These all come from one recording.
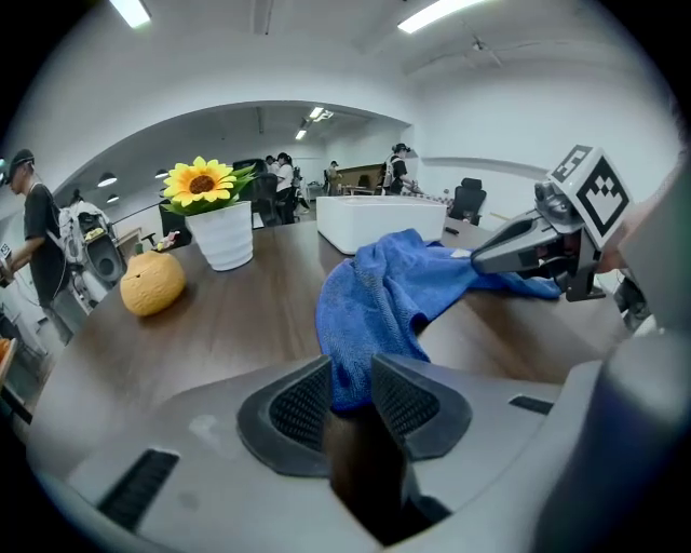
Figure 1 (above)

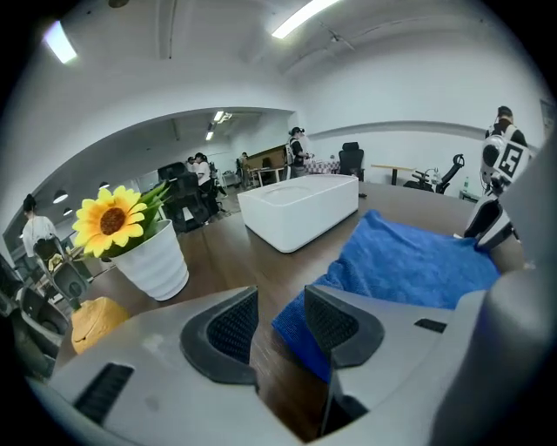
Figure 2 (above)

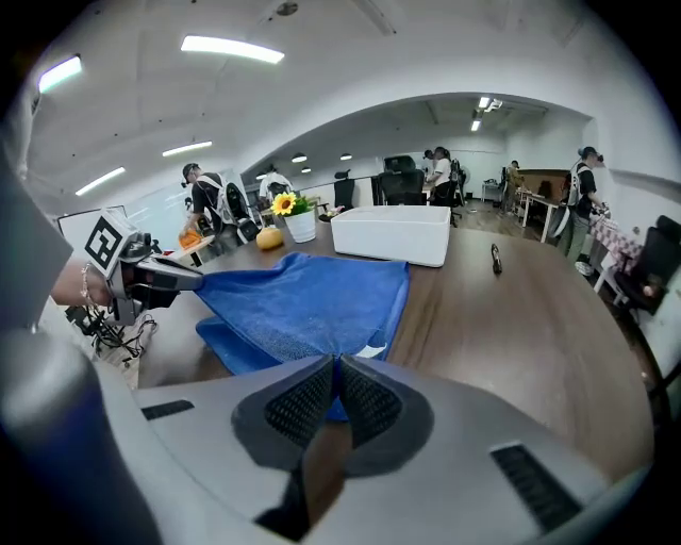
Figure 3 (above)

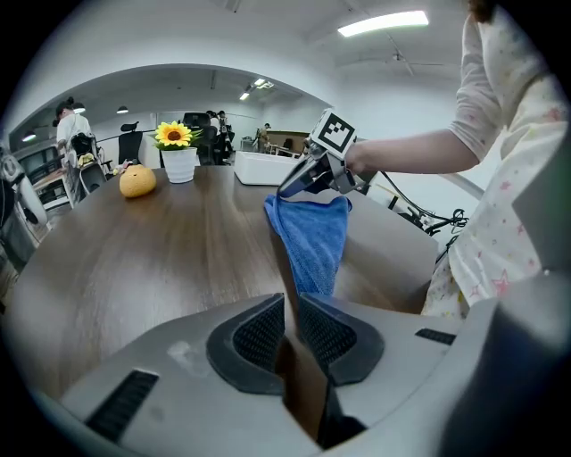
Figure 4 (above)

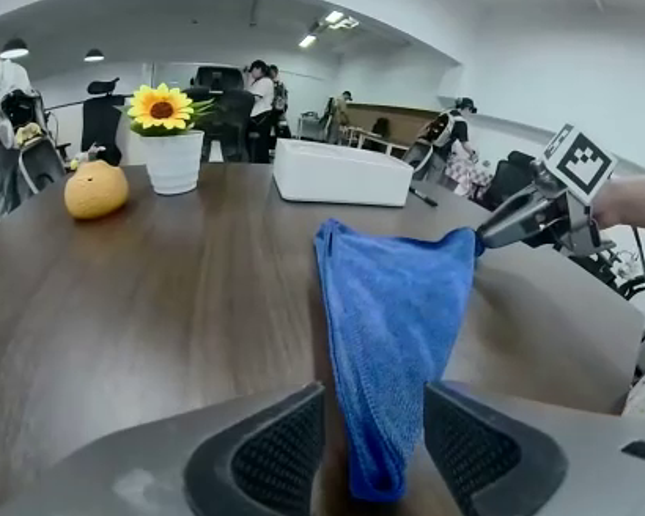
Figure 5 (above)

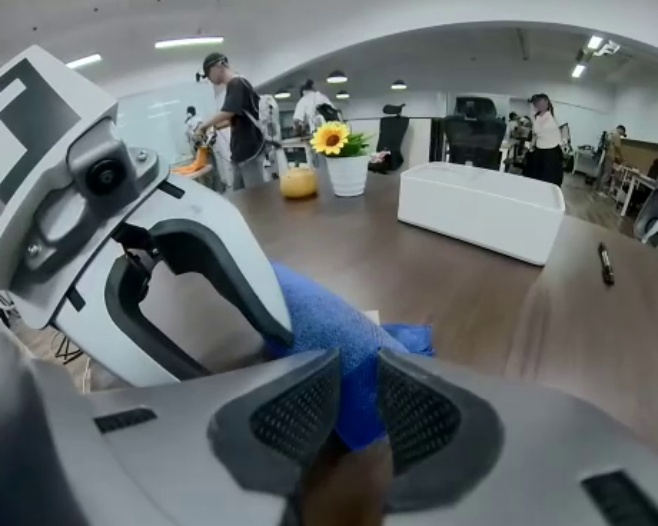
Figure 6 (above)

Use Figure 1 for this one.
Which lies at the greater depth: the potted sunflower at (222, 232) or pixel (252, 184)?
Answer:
pixel (252, 184)
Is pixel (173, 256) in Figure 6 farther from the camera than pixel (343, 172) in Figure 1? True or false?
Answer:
false
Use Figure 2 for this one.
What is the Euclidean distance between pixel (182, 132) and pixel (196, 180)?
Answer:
about 174.9 inches
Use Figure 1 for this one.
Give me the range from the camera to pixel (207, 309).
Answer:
about 6.1 inches
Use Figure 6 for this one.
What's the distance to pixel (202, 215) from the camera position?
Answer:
about 4.2 inches
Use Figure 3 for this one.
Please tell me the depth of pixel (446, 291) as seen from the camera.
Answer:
about 8.6 inches
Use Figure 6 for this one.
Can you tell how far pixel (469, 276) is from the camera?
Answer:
about 9.1 inches
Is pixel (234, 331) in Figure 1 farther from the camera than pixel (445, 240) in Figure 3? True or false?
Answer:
false
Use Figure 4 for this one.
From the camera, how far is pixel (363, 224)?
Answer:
about 13.4 inches
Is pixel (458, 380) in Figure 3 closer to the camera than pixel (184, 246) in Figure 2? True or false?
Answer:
true
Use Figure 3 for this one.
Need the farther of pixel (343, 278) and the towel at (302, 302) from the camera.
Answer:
pixel (343, 278)
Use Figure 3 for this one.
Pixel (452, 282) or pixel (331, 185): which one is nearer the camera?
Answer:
pixel (452, 282)
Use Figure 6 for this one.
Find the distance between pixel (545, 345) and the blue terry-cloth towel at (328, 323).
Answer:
about 7.9 inches
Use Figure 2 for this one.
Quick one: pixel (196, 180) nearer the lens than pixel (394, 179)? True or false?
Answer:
true
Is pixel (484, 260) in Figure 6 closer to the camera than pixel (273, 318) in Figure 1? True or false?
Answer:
false
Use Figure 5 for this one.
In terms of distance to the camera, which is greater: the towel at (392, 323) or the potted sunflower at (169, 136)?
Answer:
the potted sunflower
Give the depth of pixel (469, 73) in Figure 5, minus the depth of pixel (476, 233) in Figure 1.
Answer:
75.0 inches
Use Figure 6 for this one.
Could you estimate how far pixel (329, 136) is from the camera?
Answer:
about 17.9 inches
